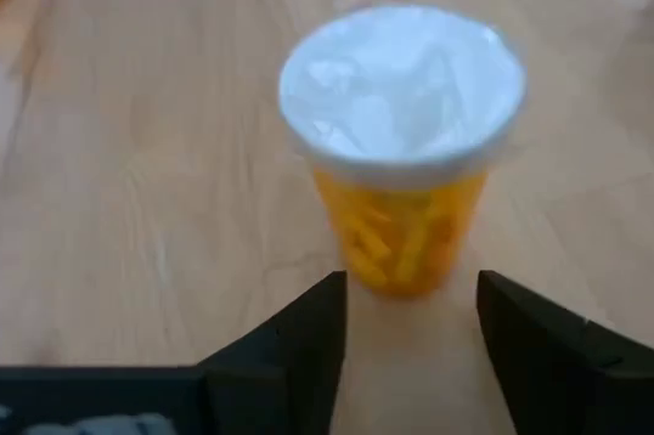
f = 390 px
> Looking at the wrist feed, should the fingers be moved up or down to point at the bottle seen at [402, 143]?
up
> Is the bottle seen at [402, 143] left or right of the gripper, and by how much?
left: 5 mm
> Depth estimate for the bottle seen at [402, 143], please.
69 mm
